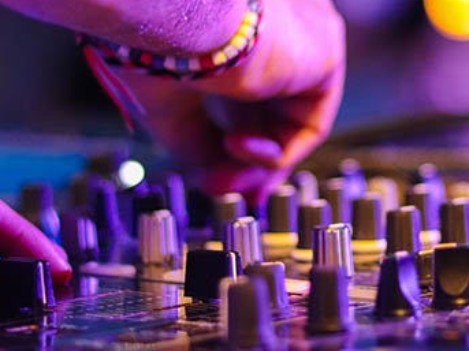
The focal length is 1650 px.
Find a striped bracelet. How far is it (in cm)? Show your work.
Pixel: (194, 62)
Opposite edges: (85, 51), (259, 27)
Size in pixels = sqrt((259 - 85)^2 + (51 - 27)^2) = 176 px
Actual size: about 6.1 cm
Depth = focal length * actual size / size in pixels = 1650 * 6.1 / 176 = 57.2 cm
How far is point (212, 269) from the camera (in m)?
0.494
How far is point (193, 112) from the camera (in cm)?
68.3
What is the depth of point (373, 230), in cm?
57.7
